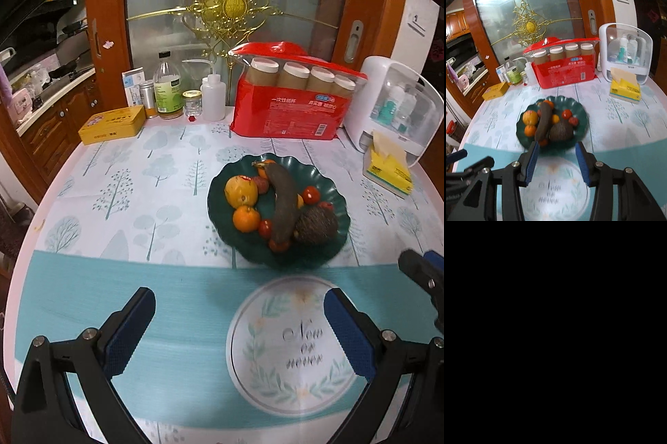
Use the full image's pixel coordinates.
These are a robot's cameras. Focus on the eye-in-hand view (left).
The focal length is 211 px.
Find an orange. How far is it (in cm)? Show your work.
Position in the image: (246, 219)
Endpoints: (232, 219), (260, 219)
Span in pixels = 260 − 232 = 28 px
Physical span ≈ 4.1 cm
Depth = focal length × physical span ÷ span in pixels = 211 × 4.1 ÷ 28 = 30.9 cm
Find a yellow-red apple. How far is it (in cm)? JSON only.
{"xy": [241, 190], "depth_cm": 30.8}
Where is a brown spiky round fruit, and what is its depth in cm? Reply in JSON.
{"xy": [317, 224], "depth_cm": 27.7}
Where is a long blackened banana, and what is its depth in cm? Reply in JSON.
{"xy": [285, 200], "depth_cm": 29.3}
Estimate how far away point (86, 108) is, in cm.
114.2
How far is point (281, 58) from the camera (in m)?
0.305
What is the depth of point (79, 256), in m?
0.280
